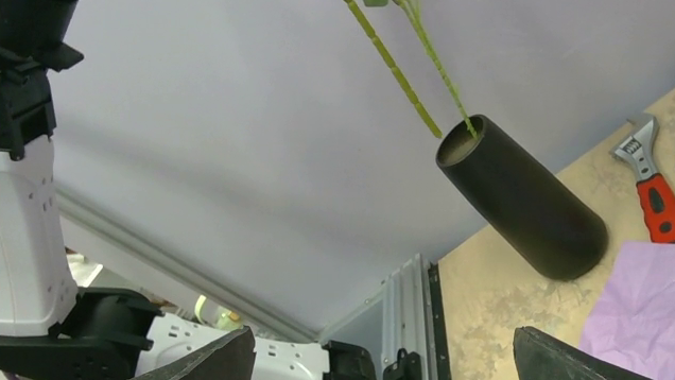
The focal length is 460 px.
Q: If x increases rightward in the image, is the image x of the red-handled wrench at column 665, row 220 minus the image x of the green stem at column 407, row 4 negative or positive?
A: positive
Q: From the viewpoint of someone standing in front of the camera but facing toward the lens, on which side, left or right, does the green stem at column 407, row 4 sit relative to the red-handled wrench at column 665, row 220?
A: right
